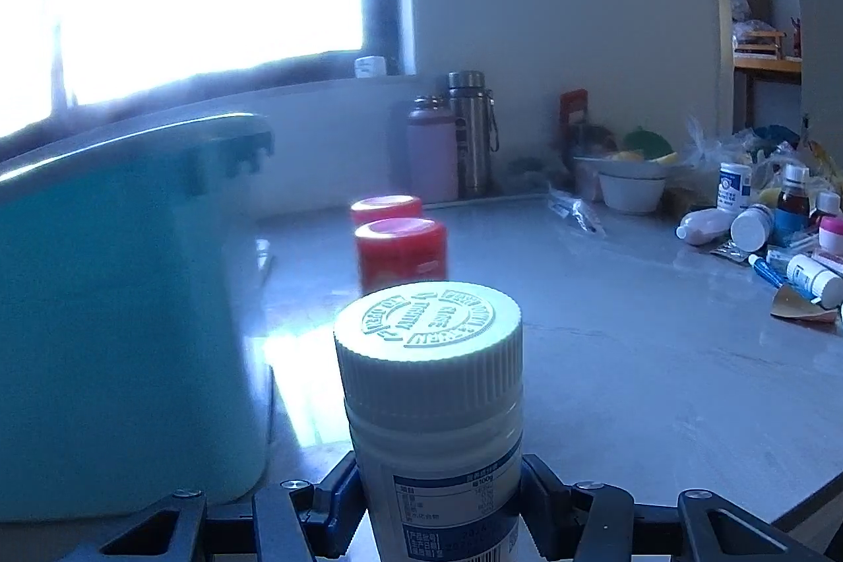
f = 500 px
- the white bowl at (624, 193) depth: 72.7 cm
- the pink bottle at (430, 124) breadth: 8.4 cm
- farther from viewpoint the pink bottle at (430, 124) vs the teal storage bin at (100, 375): The pink bottle
